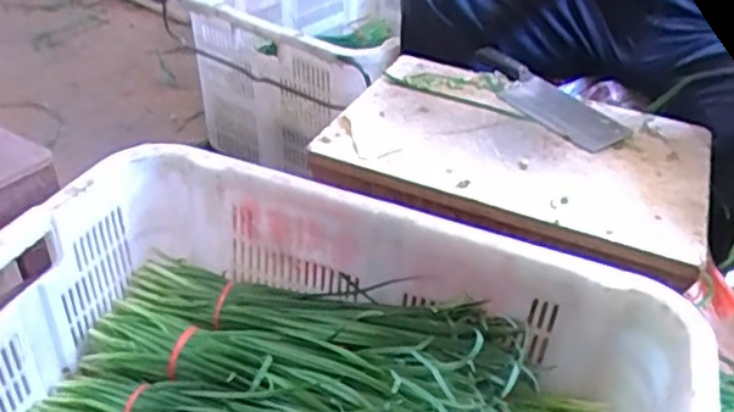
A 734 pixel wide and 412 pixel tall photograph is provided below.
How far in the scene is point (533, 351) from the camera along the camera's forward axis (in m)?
0.786

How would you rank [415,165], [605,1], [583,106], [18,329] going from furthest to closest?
1. [605,1]
2. [583,106]
3. [415,165]
4. [18,329]

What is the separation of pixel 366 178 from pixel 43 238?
355 millimetres

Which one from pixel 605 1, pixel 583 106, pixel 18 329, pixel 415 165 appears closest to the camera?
pixel 18 329

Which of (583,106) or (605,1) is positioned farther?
(605,1)

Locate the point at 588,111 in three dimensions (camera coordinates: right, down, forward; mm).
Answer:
(300, -128, 947)

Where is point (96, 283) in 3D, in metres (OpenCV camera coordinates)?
(-0.314, 0.090, 0.814)

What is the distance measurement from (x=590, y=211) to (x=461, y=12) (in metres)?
0.450

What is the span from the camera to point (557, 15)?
1154 mm

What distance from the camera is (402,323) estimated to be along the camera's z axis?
80.4 cm

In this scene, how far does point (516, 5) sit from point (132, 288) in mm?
723

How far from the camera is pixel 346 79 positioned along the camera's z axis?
3.894 feet

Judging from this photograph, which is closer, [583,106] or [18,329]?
[18,329]

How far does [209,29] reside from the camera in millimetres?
1263

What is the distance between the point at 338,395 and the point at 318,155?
0.289 m

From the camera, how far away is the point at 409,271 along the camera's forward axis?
793mm

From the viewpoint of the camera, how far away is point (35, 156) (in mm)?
790

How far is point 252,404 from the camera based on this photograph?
71.5 cm

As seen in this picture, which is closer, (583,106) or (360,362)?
(360,362)

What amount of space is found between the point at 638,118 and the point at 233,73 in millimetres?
738

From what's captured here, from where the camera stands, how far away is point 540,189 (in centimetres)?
80.2

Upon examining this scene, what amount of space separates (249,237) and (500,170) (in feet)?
1.040

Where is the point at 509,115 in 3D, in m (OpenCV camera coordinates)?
(0.194, -0.124, 0.956)
